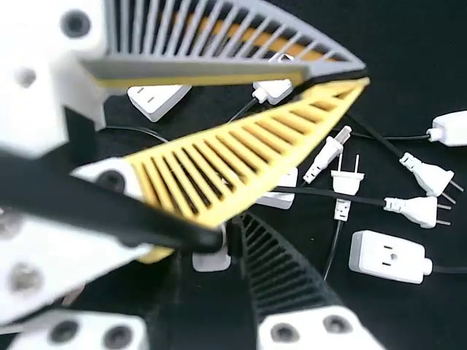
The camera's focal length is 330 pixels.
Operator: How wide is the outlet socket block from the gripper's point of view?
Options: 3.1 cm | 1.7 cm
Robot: 3.1 cm
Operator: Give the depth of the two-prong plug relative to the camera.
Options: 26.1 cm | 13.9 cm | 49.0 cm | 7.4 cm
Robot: 26.1 cm
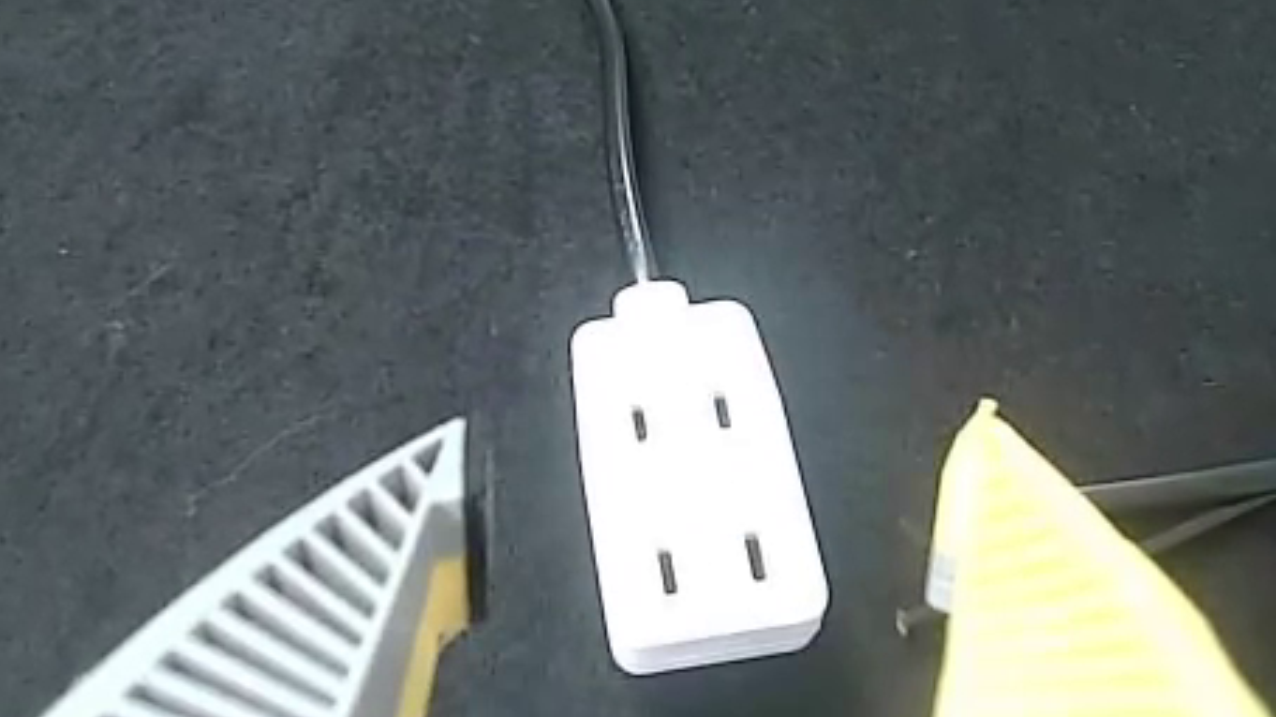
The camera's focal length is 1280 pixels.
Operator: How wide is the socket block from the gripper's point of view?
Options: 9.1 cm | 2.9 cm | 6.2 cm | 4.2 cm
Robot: 2.9 cm
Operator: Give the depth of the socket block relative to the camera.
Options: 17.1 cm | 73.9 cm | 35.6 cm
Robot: 17.1 cm
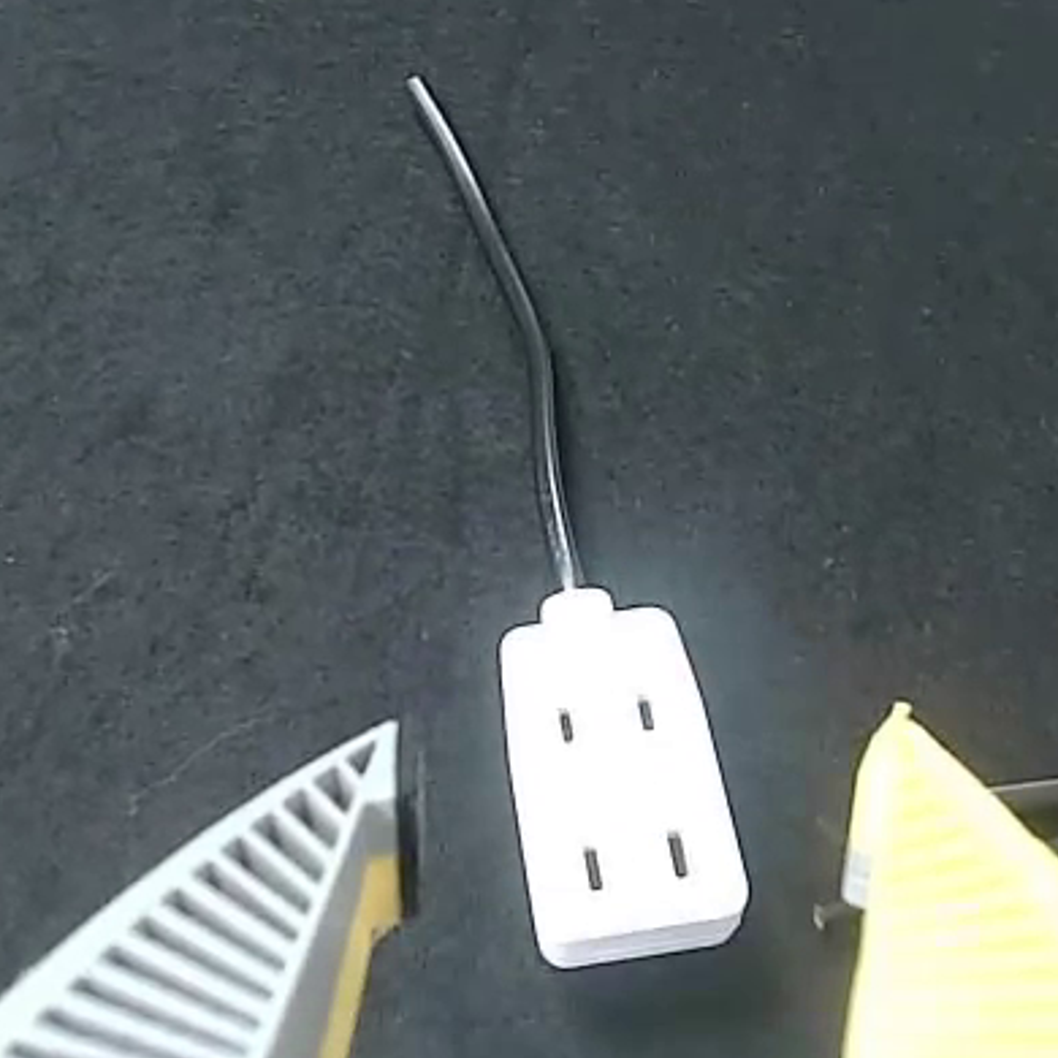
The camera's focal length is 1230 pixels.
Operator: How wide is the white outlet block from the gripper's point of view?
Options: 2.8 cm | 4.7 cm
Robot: 2.8 cm
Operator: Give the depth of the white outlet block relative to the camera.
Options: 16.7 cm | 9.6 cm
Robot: 16.7 cm
